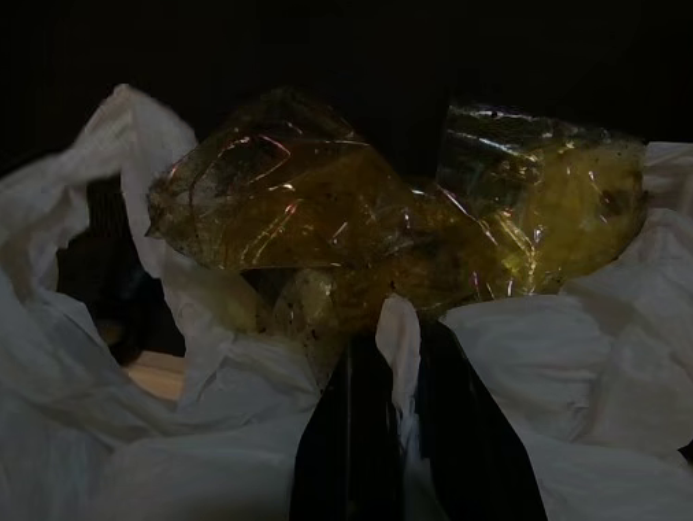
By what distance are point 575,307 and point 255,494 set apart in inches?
2.77

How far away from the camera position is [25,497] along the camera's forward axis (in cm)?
11.1

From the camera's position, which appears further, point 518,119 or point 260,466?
point 518,119

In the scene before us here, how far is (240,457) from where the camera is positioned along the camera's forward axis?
0.295 ft

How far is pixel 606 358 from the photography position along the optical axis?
0.108m

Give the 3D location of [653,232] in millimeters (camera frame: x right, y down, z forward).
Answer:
(66, -6, 119)

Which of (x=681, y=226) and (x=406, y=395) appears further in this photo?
(x=681, y=226)

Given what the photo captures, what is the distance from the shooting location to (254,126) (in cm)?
11.0

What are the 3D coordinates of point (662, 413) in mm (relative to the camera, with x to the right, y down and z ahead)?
(62, 30, 109)

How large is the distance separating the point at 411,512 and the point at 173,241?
6.4 cm

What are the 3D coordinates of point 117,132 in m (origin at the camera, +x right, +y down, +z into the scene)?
(-0.055, -0.031, 0.134)

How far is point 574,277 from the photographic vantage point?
0.122 metres

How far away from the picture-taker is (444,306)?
0.112m

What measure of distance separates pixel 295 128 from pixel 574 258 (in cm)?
6.6

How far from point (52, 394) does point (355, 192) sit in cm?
7.6

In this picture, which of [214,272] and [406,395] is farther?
[214,272]

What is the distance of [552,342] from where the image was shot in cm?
10.6

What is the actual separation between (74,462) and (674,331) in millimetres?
125

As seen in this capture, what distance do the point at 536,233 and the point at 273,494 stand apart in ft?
0.248

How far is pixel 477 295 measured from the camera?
11.6 centimetres

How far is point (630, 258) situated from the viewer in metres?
0.118
